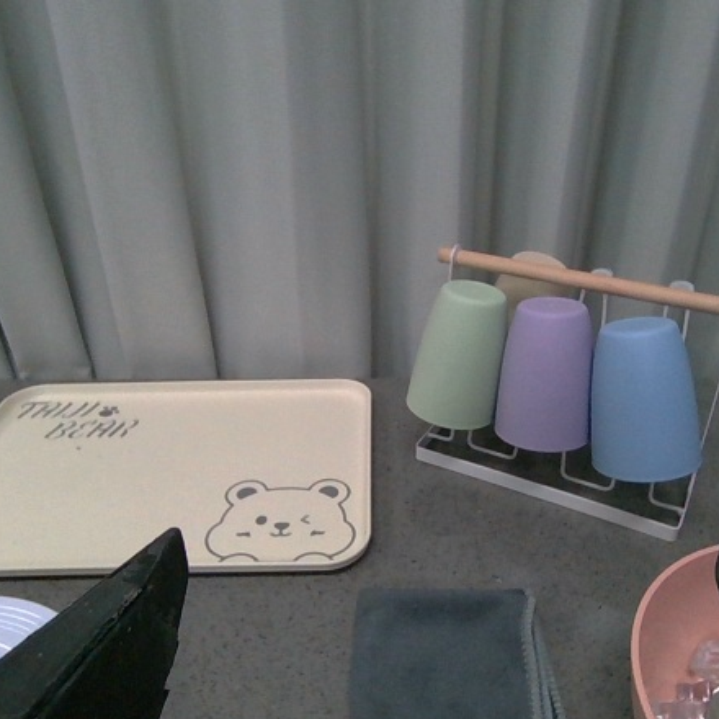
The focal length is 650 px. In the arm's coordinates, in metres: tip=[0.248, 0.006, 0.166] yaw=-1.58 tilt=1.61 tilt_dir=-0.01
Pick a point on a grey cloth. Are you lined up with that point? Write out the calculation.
Grey cloth: at (455, 703)
Spot straight below the gripper: below the picture
Error right in the picture ≈ 0.024 m
Error up in the picture ≈ 0.172 m
Picture right, in the arm's axes = (cos(yaw), sin(yaw)) = (cos(-1.58), sin(-1.58)) = (-0.009, -1.000)
Picture up, in the arm's axes = (-sin(yaw), cos(yaw)) = (1.000, -0.009)
Move = error right · picture right + error up · picture up = 0.024 · (-0.009, -1.000) + 0.172 · (1.000, -0.009) = (0.172, -0.026) m
New position = tip + move = (0.248, 0.006) + (0.172, -0.026) = (0.420, -0.020) m
Distance to move = √(0.172² + (-0.026)²) = 0.174 m
Lined up (within 0.02 m)? 0.174 ≥ 0.02, so no
